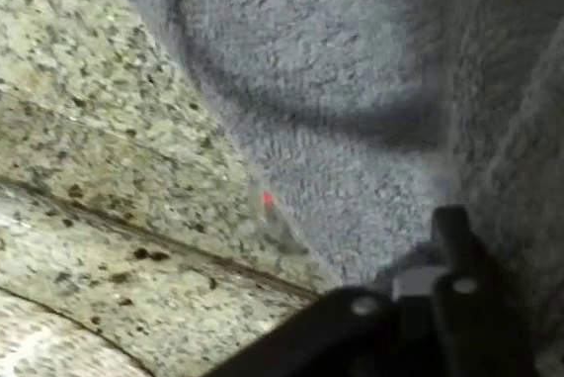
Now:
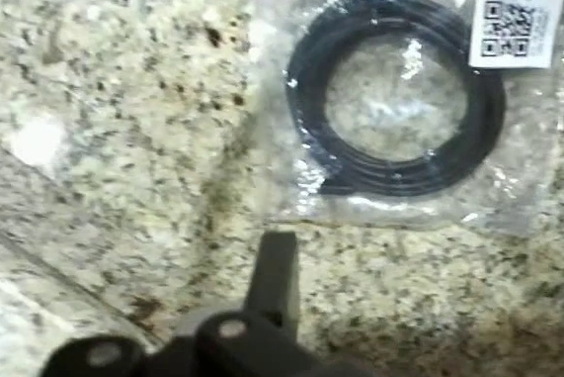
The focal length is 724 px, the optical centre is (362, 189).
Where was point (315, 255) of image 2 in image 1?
[10, 9]
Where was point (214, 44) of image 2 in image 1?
out of view
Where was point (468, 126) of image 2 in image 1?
out of view
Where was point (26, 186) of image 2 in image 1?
out of view
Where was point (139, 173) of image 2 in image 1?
out of view
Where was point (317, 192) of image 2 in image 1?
out of view
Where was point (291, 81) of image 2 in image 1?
out of view
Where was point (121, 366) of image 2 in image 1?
on the gripper
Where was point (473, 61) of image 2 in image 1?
out of view
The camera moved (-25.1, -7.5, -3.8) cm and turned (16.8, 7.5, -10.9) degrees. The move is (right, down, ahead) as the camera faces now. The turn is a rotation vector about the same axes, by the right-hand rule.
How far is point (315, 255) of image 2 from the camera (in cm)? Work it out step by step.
Match in image 1: (10, 9)
Lens distortion: small
Corrected for the turn = (10, 9) rotated by (-16.8, -7.5, 10.9) degrees = (-74, 145)
Disparity in x = -74 - 315 = -389 px
Pixels from centre = -74 - 362 = -436 px
Depth = (focal length × move right - pixels from centre × move ahead) / disparity = (724 × (-25.1) - (-436) × (-3.8)) / (-389) = (-18172.4 - 1656.8) / (-389) = -19829.2 / (-389) = 51.0 cm
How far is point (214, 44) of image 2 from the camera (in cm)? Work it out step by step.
Match in image 1: out of view, so can't triangulate
Depth by eye ≈ 45.1 cm
